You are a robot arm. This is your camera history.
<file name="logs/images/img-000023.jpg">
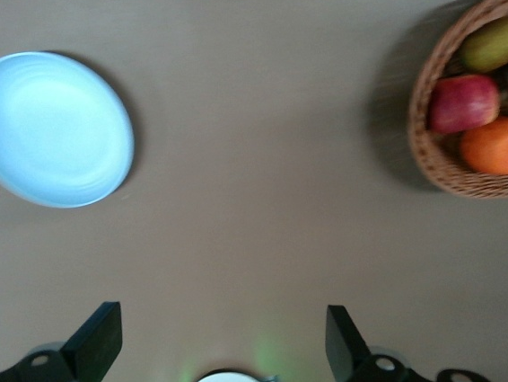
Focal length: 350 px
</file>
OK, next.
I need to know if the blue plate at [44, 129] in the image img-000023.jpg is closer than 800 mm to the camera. yes
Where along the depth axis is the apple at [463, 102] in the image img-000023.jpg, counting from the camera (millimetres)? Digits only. 376
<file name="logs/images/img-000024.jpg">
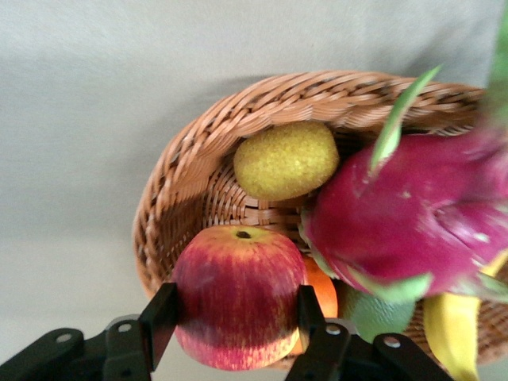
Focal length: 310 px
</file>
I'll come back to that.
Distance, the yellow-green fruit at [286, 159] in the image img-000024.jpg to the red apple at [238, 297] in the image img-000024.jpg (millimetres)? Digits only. 81
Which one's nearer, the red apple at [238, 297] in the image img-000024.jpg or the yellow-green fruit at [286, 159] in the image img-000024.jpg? red apple
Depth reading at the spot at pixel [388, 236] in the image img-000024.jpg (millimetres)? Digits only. 158
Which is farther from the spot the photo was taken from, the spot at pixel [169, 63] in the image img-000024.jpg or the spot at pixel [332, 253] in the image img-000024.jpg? spot at pixel [169, 63] in the image img-000024.jpg
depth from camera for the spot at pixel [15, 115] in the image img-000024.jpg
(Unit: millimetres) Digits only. 226
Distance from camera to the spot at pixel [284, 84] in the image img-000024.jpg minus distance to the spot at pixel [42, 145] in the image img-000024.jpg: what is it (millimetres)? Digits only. -74
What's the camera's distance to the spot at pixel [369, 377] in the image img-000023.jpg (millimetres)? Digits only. 99
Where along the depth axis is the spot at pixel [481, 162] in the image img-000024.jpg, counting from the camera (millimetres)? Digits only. 144
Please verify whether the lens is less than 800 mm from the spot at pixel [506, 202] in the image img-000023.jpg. yes
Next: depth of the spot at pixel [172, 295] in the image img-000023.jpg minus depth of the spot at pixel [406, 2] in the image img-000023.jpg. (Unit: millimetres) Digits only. 167
